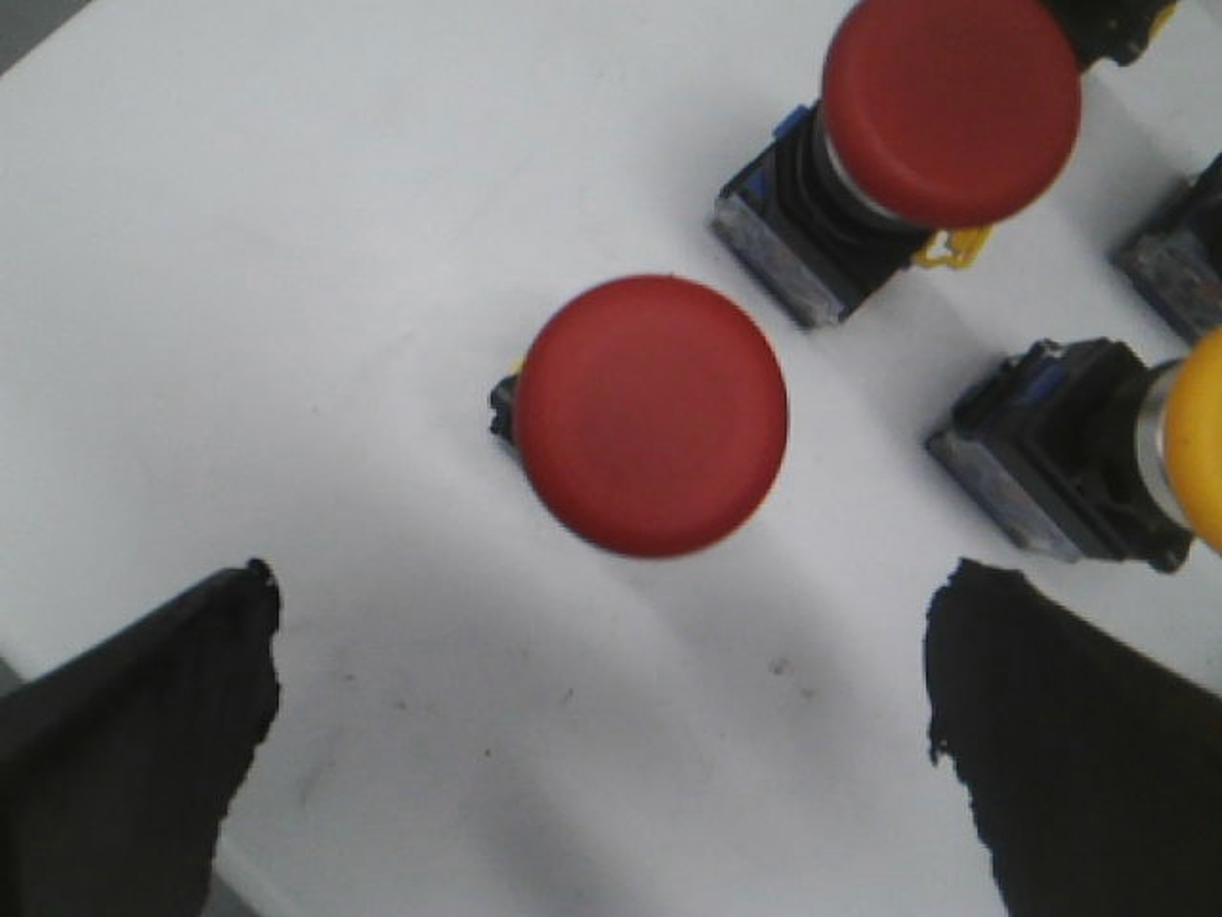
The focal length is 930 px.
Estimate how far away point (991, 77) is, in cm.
13.5
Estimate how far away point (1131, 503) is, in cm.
15.7
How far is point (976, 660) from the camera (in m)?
0.097
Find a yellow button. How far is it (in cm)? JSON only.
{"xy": [1194, 402], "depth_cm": 13.6}
